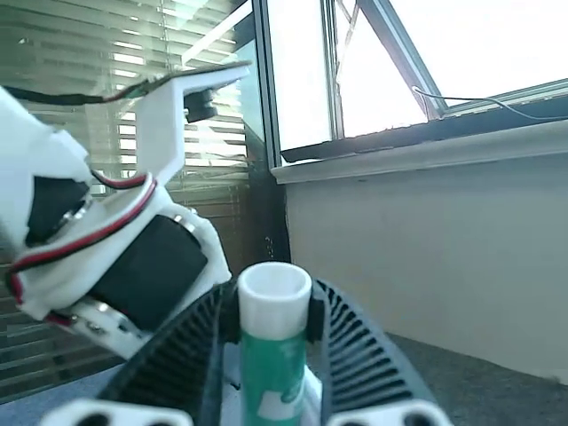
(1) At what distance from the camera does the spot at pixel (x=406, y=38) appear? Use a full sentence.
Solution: From where the picture was taken, the spot at pixel (x=406, y=38) is about 980 millimetres away.
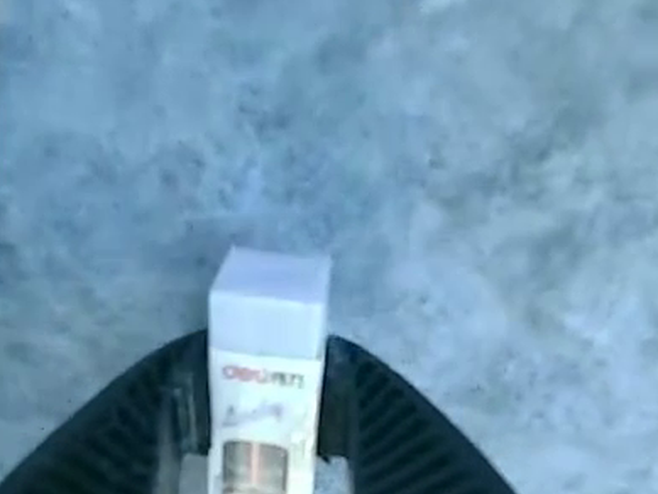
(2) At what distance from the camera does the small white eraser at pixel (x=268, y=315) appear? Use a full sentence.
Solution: From where the picture was taken, the small white eraser at pixel (x=268, y=315) is about 108 millimetres away.
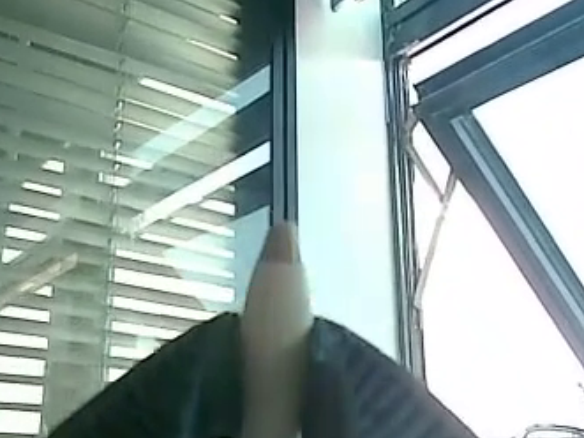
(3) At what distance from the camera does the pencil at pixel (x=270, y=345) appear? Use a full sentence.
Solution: From where the picture was taken, the pencil at pixel (x=270, y=345) is about 125 millimetres away.
